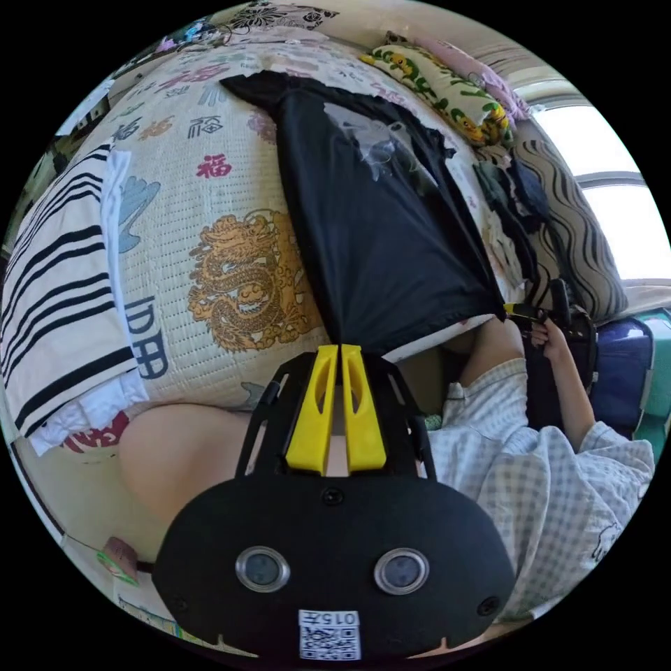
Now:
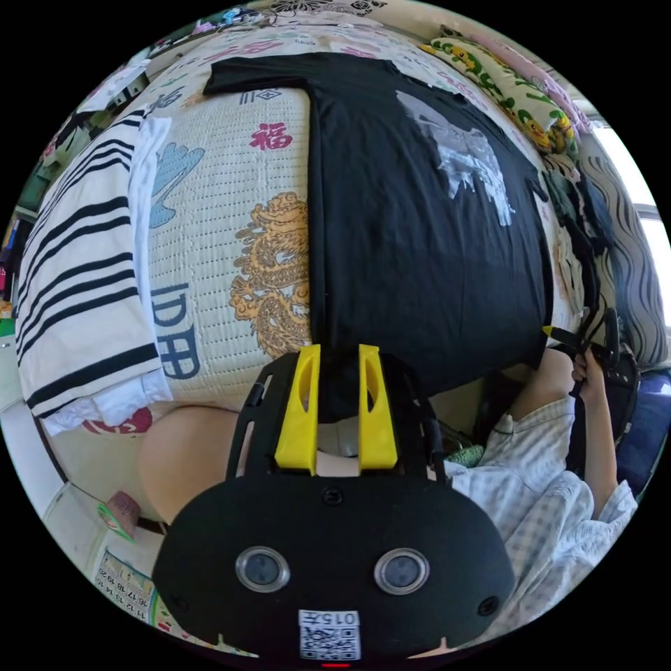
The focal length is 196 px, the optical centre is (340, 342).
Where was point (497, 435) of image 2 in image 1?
[450, 402]
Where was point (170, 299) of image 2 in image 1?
[141, 310]
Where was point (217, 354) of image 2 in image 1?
[181, 352]
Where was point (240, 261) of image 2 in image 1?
[194, 274]
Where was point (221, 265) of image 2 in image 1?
[179, 279]
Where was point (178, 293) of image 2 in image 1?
[146, 305]
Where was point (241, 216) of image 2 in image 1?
[192, 237]
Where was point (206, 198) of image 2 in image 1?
[164, 225]
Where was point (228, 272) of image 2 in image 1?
[185, 283]
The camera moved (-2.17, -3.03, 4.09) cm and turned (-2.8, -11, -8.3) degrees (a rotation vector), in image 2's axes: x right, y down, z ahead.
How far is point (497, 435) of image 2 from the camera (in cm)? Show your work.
Same point in image 1: (450, 402)
Lens distortion: too large to triangulate
Estimated depth: about 27.7 cm
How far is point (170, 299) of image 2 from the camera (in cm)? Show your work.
Same point in image 1: (141, 310)
Lens distortion: too large to triangulate
Estimated depth: about 13.3 cm
